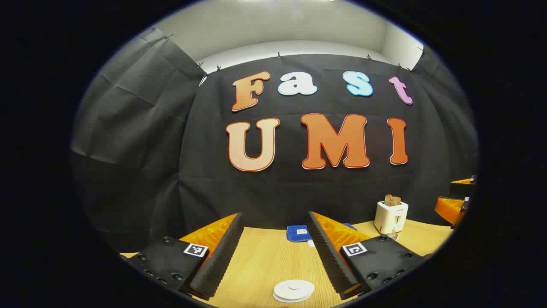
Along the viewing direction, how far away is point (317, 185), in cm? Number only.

65.1

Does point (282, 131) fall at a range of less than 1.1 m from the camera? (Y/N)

Y

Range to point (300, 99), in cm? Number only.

72.6

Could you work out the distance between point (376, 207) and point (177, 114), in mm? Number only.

1325

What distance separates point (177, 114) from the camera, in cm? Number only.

64.6

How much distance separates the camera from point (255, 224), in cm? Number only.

69.5

